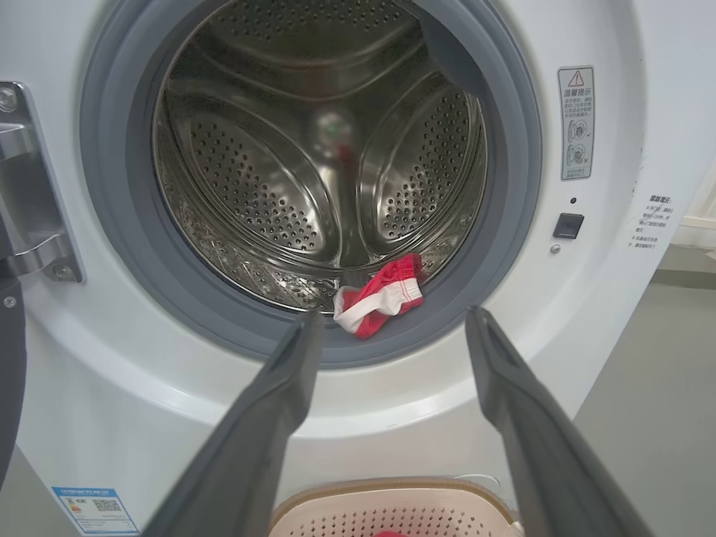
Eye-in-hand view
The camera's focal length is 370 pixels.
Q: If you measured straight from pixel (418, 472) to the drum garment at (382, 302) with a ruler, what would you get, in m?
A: 0.239 m
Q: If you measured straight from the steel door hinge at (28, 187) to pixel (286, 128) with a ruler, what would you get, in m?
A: 0.403 m
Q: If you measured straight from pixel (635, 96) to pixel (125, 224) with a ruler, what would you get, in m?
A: 0.400 m
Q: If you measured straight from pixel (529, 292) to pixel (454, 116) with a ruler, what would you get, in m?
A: 0.380 m
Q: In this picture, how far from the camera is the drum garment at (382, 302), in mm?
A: 373 mm
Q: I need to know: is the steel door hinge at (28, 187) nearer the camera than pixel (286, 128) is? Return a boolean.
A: true
